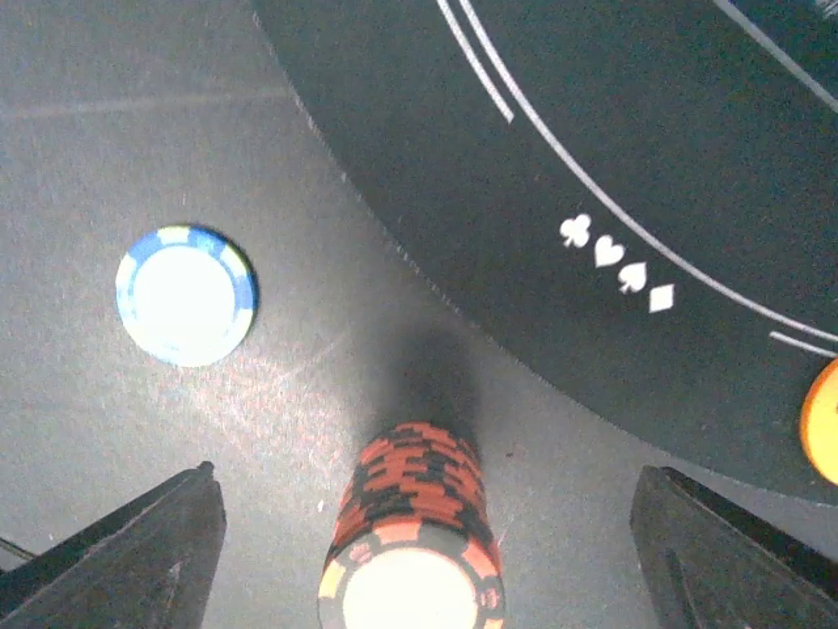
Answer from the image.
Operator: Which has less clearance from the photo's top edge, the orange BIG BLIND button at (819, 418) or the blue-white chip at (185, 282)?
Robot: the blue-white chip
Operator: If the arm adds an item to the left end of the row formed by the orange BIG BLIND button at (819, 418) and the blue-white chip at (185, 282), which one does it go next to, the blue-white chip at (185, 282) or the orange BIG BLIND button at (819, 418)?
Robot: the blue-white chip
Operator: Would the blue-white chip at (185, 282) be in the half of this photo touching the neighbouring image if the neighbour went on the left?
Robot: yes
Operator: If the robot must leave behind whichever item appears nearer the bottom of the photo, which of the blue-white chip at (185, 282) or the orange BIG BLIND button at (819, 418) does it take?
Robot: the blue-white chip
Operator: If the camera rolled a full turn around its lens axis, which side of the image would the orange BIG BLIND button at (819, 418) be on, left or right?
Robot: right
